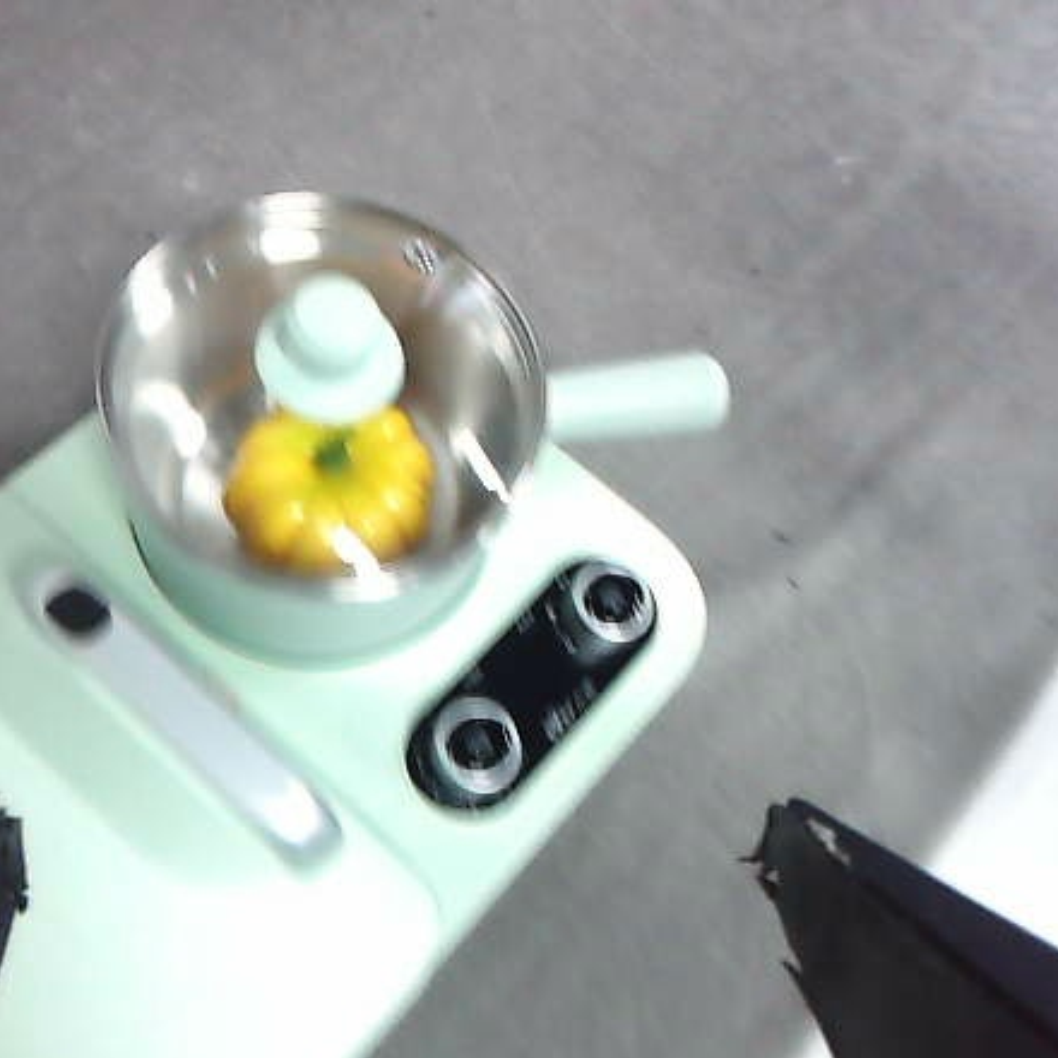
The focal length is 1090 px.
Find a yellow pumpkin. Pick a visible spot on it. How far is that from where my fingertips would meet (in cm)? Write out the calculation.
Where the fingertips would meet: pixel (406, 840), depth ≈ 12.3 cm
Yellow pumpkin: pixel (313, 491), depth ≈ 40.0 cm
Forward = object depth - fingertip depth = 40.0 - 12.3 = 27.7 cm
Right of the fingertips ≈ -3.2 cm
Down from the fingertips ≈ -6.1 cm
Total distance = sqrt(forward^2 + right^2 + down^2) = sqrt(27.7^2 + (-3.2)^2 + (-6.1)^2) = 28.5 cm
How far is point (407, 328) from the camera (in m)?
0.405
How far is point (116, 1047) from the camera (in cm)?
35.5
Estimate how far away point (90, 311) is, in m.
0.546
